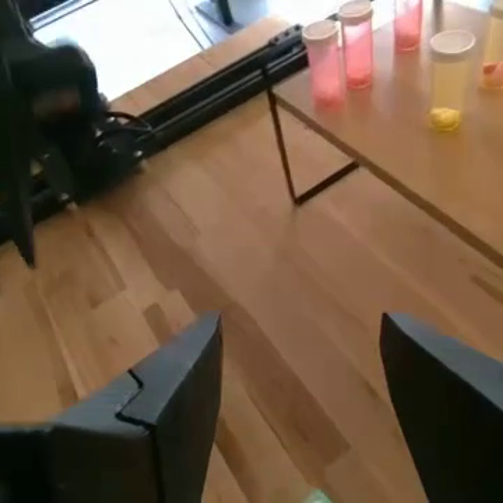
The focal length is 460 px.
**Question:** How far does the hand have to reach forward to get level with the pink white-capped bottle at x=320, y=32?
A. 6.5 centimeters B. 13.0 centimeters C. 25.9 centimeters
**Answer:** C

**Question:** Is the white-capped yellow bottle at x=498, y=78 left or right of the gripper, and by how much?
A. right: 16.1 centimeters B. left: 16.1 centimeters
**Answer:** A

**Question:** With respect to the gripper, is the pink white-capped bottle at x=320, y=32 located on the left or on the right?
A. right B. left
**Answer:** A

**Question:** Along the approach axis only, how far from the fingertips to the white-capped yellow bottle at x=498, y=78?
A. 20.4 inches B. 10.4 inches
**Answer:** B

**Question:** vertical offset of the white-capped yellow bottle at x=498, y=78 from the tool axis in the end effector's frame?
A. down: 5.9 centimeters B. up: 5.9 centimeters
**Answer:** B

